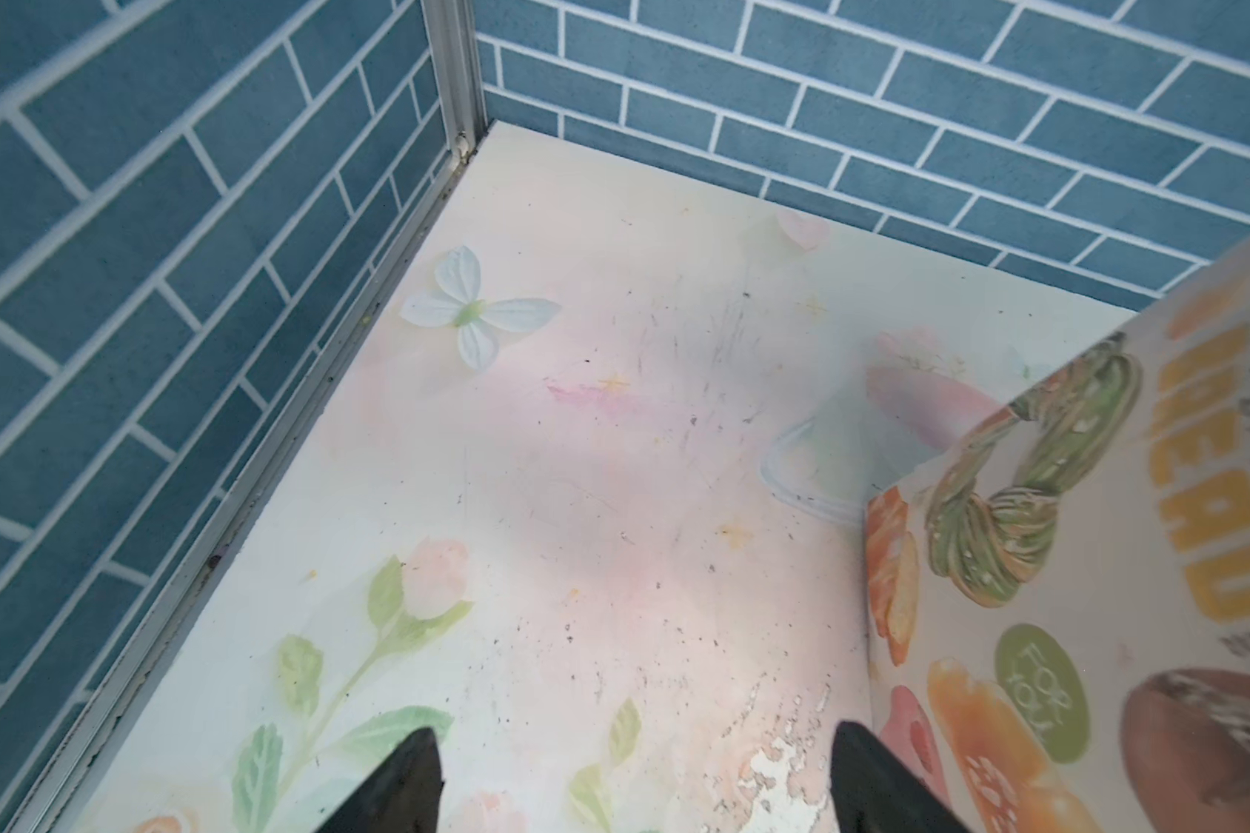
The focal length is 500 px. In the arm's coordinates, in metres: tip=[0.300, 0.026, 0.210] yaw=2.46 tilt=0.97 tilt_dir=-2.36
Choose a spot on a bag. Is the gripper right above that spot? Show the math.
Bag: at (1095, 589)
Spot straight below the gripper: (573, 750)
Gap right in the picture ≈ 0.145 m
Gap up in the picture ≈ 0.038 m
Picture right, in the arm's axes = (cos(yaw), sin(yaw)) = (cos(2.46), sin(2.46)) = (-0.777, 0.630)
Picture up, in the arm's axes = (-sin(yaw), cos(yaw)) = (-0.630, -0.777)
Move = gap right × picture right + gap up × picture up = 0.145 × (-0.777, 0.630) + 0.038 × (-0.630, -0.777) = (-0.137, 0.062) m
New position = tip + move = (0.300, 0.026) + (-0.137, 0.062) = (0.163, 0.088) m
Length of the move = √((-0.137)² + 0.062²) = 0.150 m
Lined up (within 0.02 m)? 0.150 ≥ 0.02, so no
